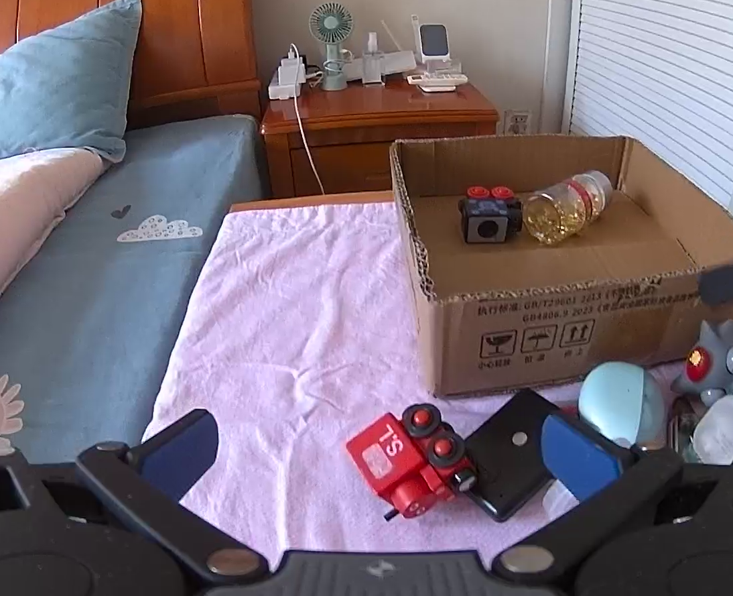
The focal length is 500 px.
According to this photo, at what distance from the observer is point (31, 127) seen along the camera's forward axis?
0.77m

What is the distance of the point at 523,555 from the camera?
0.06 metres

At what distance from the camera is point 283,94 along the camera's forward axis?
3.367ft

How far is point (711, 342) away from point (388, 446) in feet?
0.65

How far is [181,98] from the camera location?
3.354ft

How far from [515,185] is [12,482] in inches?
18.70

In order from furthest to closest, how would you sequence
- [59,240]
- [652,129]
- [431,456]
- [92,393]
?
1. [652,129]
2. [59,240]
3. [92,393]
4. [431,456]

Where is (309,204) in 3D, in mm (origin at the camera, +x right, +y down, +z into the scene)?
(-58, -94, 499)

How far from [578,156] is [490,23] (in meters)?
0.94

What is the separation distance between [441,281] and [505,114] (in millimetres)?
1159

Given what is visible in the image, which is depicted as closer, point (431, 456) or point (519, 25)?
point (431, 456)

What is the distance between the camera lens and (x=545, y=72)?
1.26 m

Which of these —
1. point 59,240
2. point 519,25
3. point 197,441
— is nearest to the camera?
point 197,441

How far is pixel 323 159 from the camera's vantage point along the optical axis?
962 mm

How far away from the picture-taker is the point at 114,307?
520mm

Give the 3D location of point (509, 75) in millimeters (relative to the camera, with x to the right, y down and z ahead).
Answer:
(398, -625, 1264)

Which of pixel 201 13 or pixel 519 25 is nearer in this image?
pixel 201 13

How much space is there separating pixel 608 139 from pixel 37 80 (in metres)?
1.00

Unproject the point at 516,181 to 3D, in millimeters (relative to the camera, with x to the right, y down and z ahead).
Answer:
(147, -115, 468)

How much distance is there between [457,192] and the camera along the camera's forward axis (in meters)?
0.47

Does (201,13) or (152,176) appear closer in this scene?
(152,176)

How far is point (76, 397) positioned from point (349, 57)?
95.0 centimetres

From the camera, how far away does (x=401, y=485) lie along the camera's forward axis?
22.2 cm
